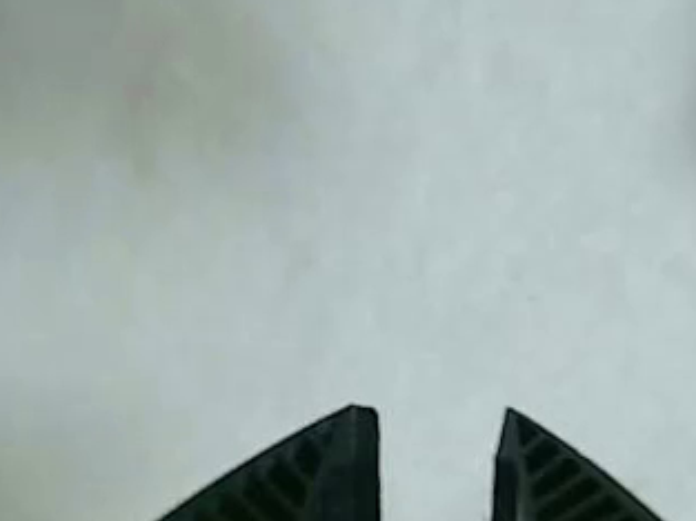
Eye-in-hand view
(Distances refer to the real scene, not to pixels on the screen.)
Measured point to point, the spot at pixel [561, 493] and the spot at pixel [472, 114] are 9.3 cm apart.
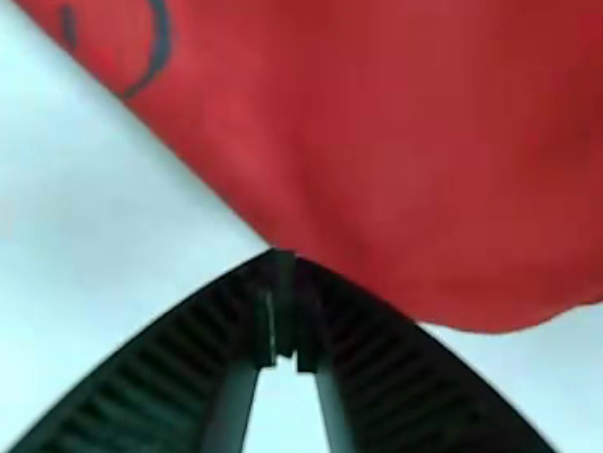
Measured point to point, the spot at pixel [314, 219] and the spot at pixel [324, 122] are 2.0 cm apart.
